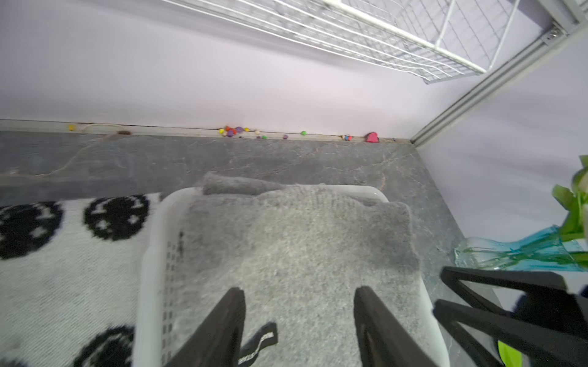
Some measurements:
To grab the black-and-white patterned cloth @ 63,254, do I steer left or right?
Left
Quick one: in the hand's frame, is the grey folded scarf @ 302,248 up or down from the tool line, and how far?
8.4 centimeters down
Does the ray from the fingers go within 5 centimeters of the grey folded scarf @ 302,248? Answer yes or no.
No
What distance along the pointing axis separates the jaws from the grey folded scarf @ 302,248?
Approx. 11.6 centimeters
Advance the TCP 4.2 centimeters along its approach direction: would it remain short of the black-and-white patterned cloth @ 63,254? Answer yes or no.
Yes
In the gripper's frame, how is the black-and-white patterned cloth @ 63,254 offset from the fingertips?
24.1 centimeters left, 7.3 centimeters down, 9.6 centimeters forward
